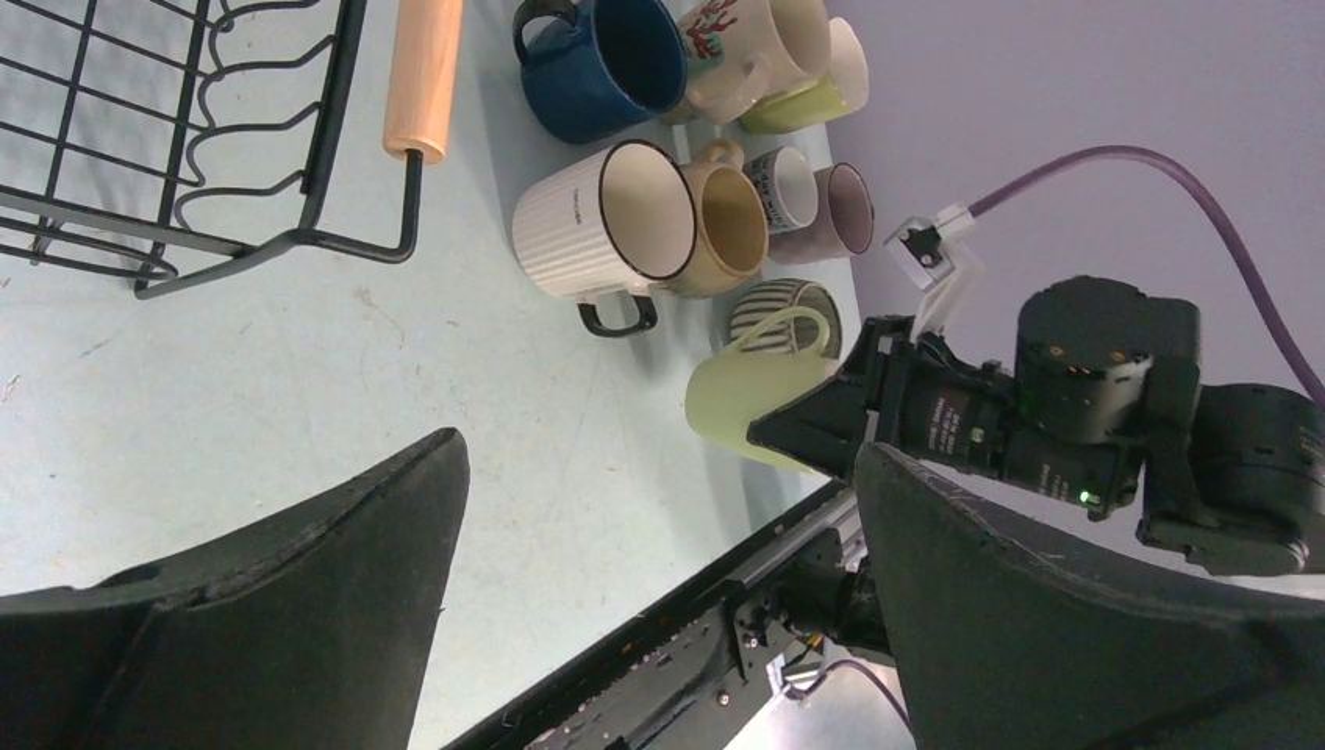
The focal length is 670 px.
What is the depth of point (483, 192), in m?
0.442
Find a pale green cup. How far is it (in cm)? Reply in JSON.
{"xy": [835, 97], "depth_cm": 59.1}
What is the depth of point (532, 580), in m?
0.445
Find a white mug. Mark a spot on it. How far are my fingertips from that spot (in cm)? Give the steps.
Where the fingertips would meet: pixel (659, 458), depth ≈ 14.9 cm
White mug: pixel (780, 172), depth ≈ 55.8 cm
Ahead = object depth − fingertip depth = 55.8 − 14.9 = 40.9 cm
Right of the fingertips ≈ 9.7 cm
Down from the fingertips ≈ -18.9 cm
Distance = √(ahead² + right² + down²) = √(40.9² + 9.7² + (-18.9)²) = 46.1 cm
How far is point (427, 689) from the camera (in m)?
0.386
